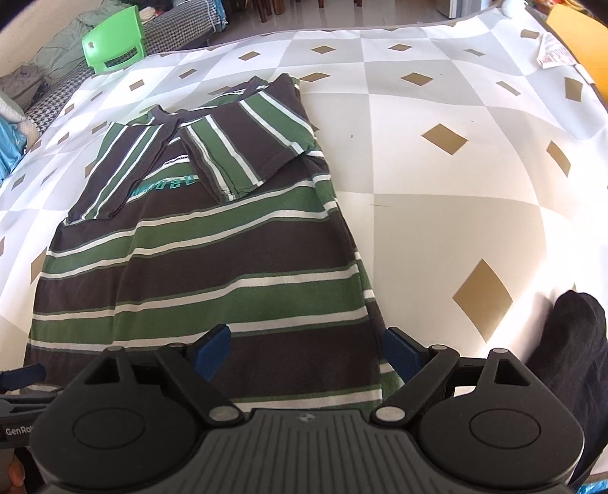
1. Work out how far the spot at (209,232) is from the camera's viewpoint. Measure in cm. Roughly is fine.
23
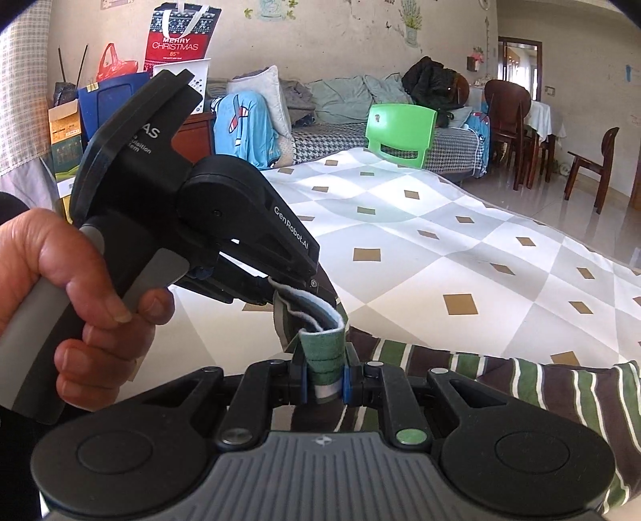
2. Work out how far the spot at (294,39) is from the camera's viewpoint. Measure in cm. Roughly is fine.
131
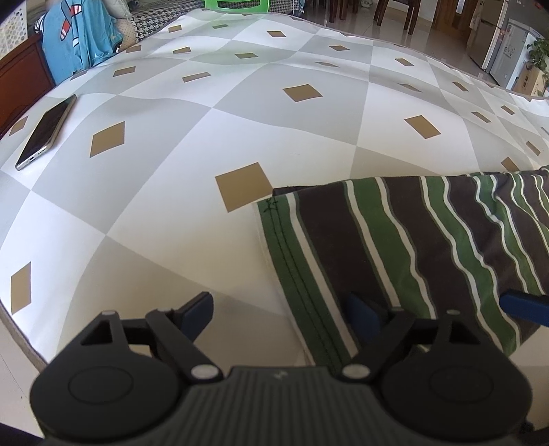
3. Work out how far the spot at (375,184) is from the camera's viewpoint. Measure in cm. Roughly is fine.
20
